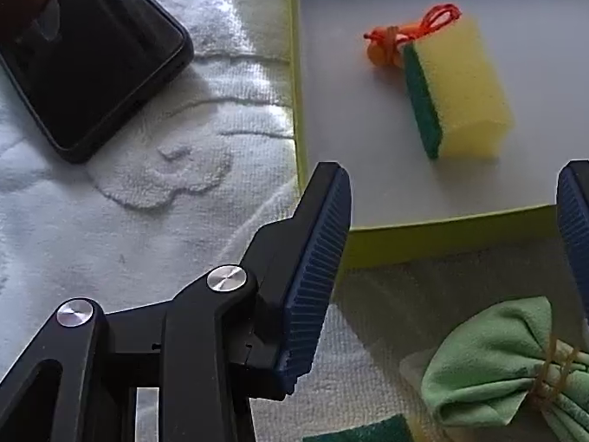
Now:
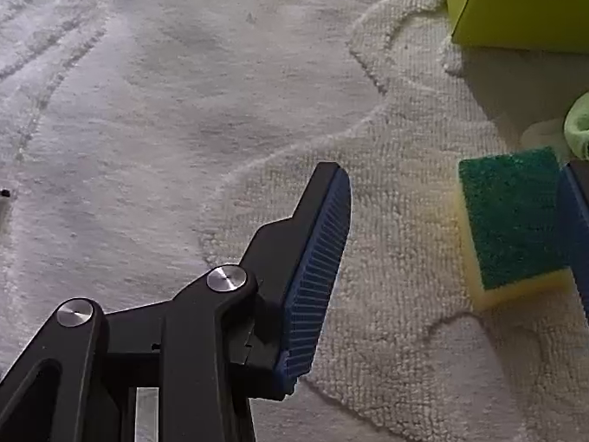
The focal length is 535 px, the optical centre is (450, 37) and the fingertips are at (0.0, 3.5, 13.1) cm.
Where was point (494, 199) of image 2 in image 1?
out of view
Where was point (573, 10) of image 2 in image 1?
[434, 236]
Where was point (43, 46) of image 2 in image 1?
out of view
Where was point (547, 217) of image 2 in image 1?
out of view
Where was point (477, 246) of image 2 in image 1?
out of view
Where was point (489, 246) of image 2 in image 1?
out of view
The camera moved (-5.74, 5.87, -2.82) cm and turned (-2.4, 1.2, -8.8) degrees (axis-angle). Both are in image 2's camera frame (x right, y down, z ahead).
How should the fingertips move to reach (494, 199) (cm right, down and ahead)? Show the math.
In image 1: out of view, so can't triangulate
Estimated depth: about 12.9 cm
Right of the camera: about 1.1 cm
Down from the camera: about 4.1 cm
Offset = (right, down, depth) - fingertips = (1.1, 4.1, 12.9) - (0.0, 3.5, 13.1) = (1.1, 0.6, -0.2) cm
Would closing now pinch that exact spot? yes
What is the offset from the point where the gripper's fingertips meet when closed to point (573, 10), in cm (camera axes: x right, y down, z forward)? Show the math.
In image 1: (434, 236)
Lens distortion: small
Without the rotation = (434, 236) rotated by (2.4, -1.2, 8.8) degrees = (395, 206)
Shift in y = 206 - 10 = 196 px
Pixels from centre = 206 - 37 = 169 px
Depth = (focal length * move down - pixels from centre * move ahead) / shift = (535 * 5.87 - 169 * (-2.82)) / 196 = (3140.45 - (-476.58)) / 196 = 3617.03 / 196 = 18.5 cm
Right of the camera = (x - centre x) * depth / focal length = (573 - 450) * 18.5 / 535 = 4.3 cm
Down from the camera = (y - centre y) * depth / focal length = (10 - 37) * 18.5 / 535 = -0.9 cm
Offset = (right, down, depth) - fingertips = (4.3, -0.9, 18.5) - (0.0, 3.5, 13.1) = (4.3, -4.4, 5.4) cm
Would closing now pinch that exact spot? no
